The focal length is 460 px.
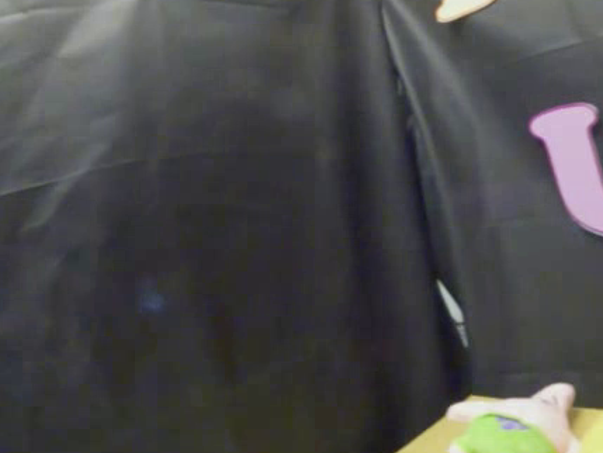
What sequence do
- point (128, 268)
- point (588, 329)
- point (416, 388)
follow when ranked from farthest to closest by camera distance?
point (416, 388) > point (588, 329) > point (128, 268)

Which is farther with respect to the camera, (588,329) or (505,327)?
(505,327)

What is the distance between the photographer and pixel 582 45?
76.5cm

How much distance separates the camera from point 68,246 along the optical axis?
65.0 cm

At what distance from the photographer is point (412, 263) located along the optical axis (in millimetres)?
1032

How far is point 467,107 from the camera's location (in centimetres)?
105.0

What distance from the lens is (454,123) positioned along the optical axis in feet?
3.544

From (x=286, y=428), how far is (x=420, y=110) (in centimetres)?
90.1

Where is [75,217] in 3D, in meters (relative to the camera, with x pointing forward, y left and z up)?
(0.668, 0.362, 0.037)

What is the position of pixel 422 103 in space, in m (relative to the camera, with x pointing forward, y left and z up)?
(1.134, -0.284, 0.372)

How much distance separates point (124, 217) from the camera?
0.716 m

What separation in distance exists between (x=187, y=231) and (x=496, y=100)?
0.740 metres

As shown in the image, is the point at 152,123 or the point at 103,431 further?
the point at 152,123

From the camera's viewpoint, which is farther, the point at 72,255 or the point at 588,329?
the point at 588,329

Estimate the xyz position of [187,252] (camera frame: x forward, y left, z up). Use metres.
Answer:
(0.757, 0.191, -0.041)

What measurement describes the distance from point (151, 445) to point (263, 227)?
0.463 metres

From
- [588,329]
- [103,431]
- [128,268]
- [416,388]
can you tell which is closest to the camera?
[103,431]

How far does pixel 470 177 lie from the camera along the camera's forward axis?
3.452 ft

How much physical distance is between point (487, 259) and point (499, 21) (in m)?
0.679

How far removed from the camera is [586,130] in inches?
30.87

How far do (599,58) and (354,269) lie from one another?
71.1 cm

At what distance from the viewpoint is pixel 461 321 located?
1069 millimetres

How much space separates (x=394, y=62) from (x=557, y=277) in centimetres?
77.2
